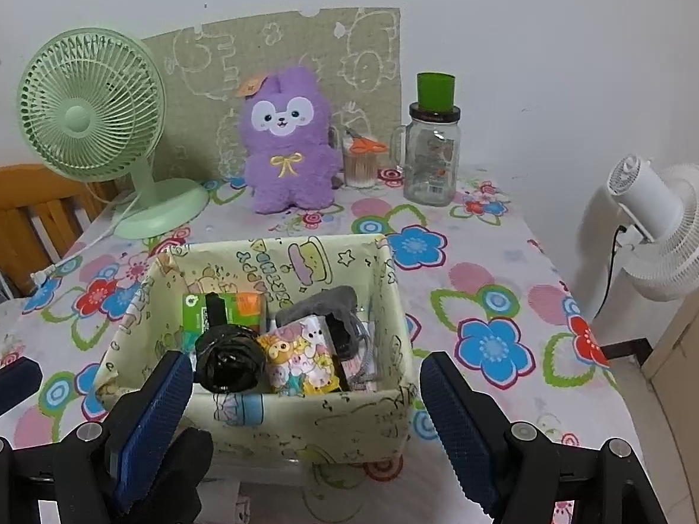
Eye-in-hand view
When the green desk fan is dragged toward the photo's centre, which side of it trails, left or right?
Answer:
left
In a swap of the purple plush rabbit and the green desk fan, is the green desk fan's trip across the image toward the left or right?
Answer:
right
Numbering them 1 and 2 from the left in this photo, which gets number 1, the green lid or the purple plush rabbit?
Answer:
the purple plush rabbit
